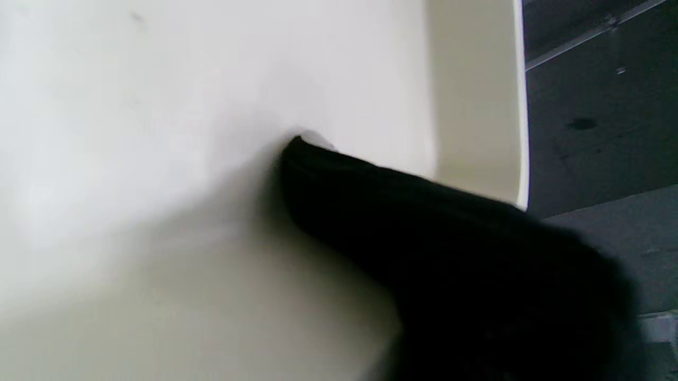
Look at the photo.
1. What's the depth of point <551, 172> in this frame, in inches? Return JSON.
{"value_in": 83.9}
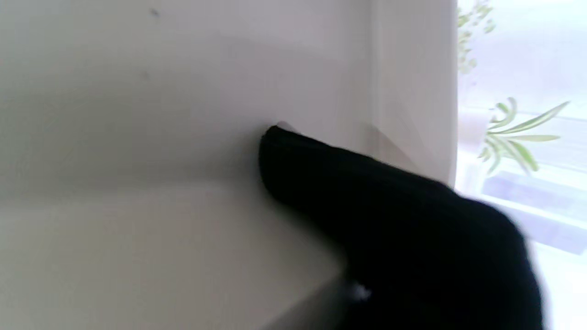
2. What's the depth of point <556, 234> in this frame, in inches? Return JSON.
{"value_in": 9.6}
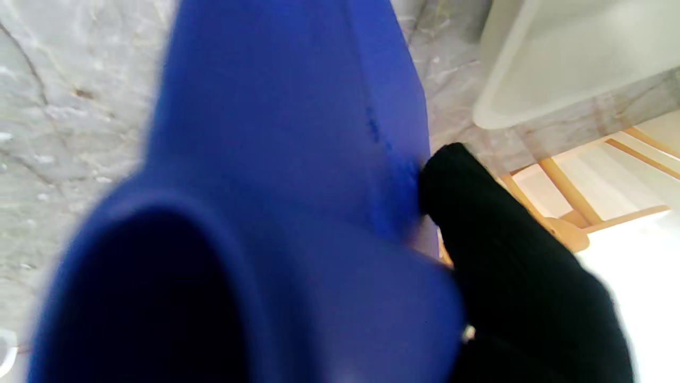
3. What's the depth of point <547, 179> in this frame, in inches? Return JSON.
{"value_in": 14.8}
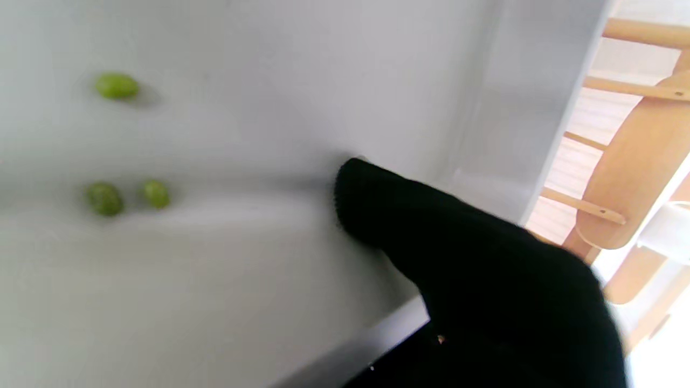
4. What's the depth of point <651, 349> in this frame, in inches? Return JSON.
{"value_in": 10.0}
